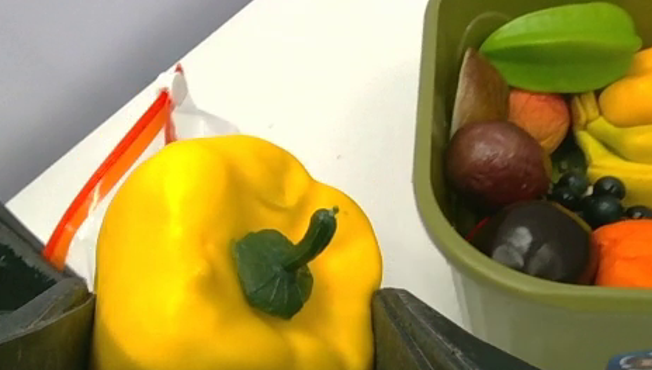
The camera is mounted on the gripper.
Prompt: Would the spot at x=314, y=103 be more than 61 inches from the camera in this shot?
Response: No

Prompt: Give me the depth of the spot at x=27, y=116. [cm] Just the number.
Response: 65.7

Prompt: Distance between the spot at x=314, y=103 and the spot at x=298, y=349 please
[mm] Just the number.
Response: 524

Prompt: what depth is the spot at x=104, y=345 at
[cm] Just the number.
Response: 11.3

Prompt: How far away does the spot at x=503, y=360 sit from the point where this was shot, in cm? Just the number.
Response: 10.0

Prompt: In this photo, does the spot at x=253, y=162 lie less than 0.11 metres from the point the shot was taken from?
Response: No

